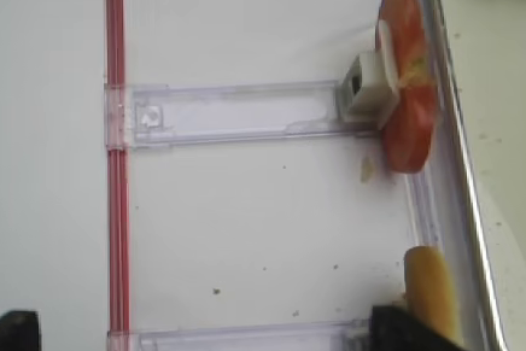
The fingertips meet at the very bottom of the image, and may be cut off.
measured fingertip distance to the spare tomato slices at 407,101 - 8 inches
the red strip at 116,182 horizontal offset from tool tip - left 2 inches
gripper advance to level with the red strip at 116,182 - 8 inches
